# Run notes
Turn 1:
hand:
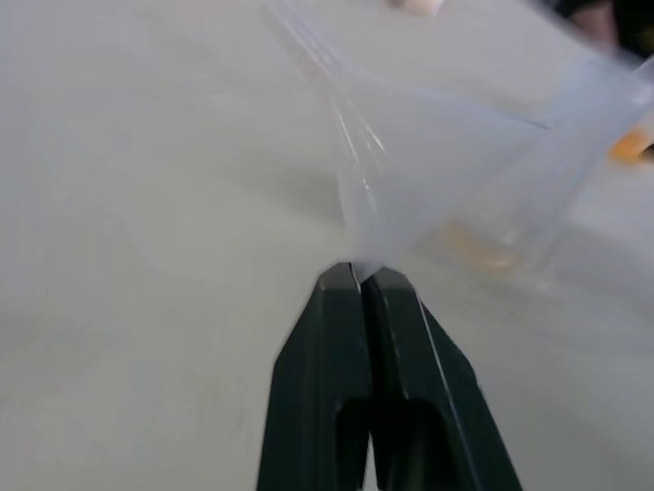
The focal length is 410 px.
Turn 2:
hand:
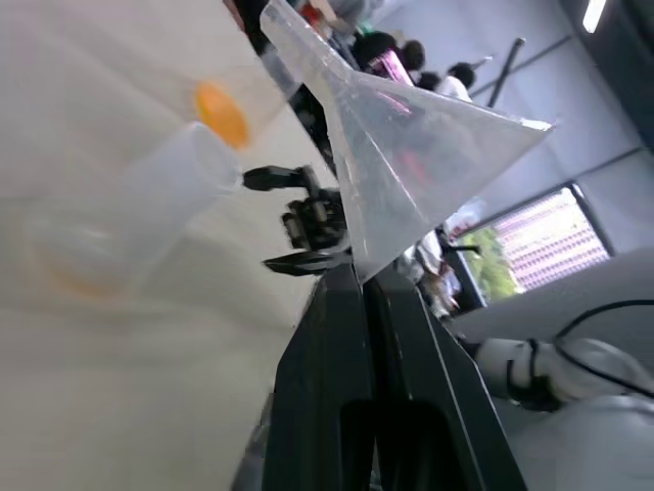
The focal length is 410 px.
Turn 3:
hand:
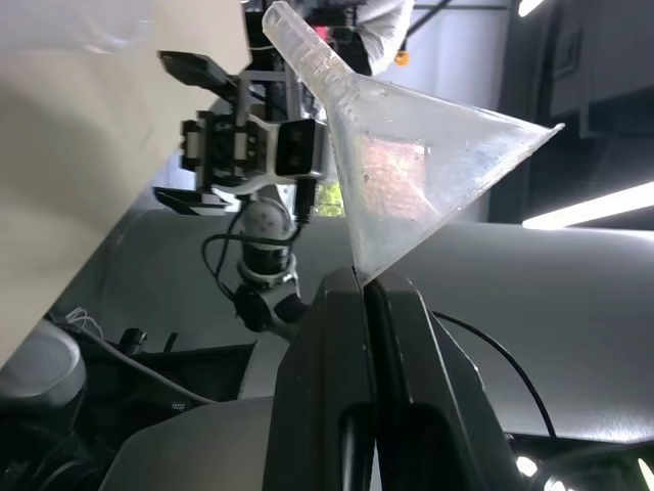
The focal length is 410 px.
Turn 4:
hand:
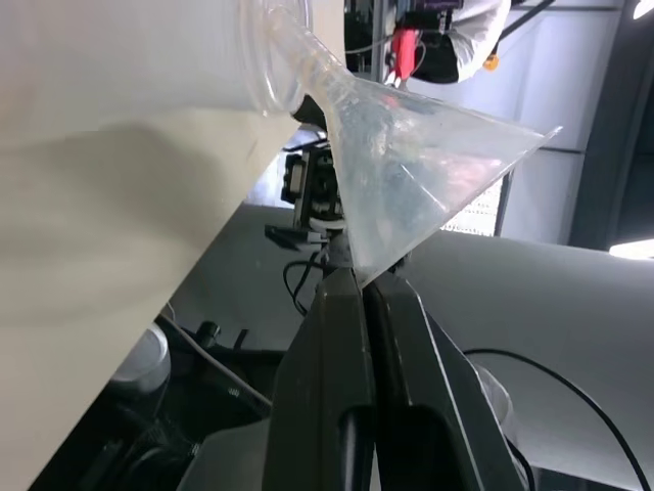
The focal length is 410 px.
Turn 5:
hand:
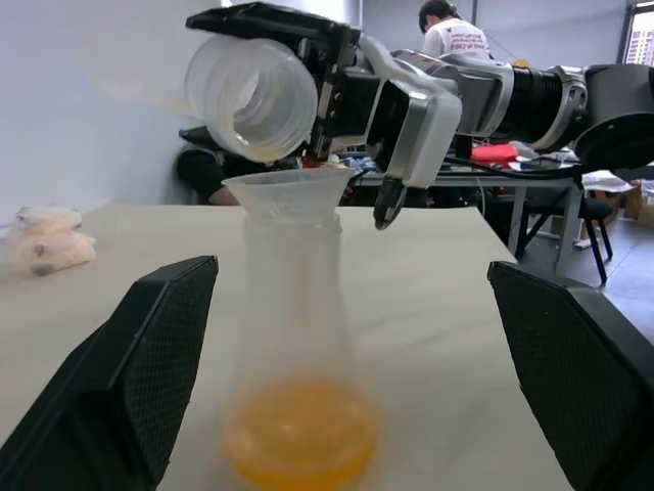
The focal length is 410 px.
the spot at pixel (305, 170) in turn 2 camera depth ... 37.6 cm
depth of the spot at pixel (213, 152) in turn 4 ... 28.2 cm
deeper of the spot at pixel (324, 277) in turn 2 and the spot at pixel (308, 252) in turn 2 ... the spot at pixel (308, 252) in turn 2
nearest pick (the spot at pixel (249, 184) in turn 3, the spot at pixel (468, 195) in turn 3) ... the spot at pixel (468, 195) in turn 3
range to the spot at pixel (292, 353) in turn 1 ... 6.4 cm
